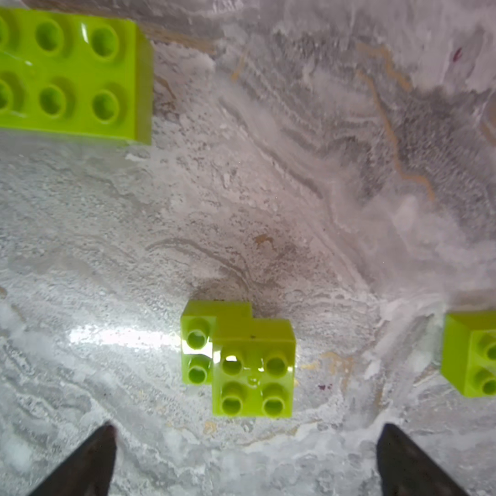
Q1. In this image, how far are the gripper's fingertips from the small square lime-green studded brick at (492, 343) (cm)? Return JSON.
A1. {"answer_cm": 11.6}

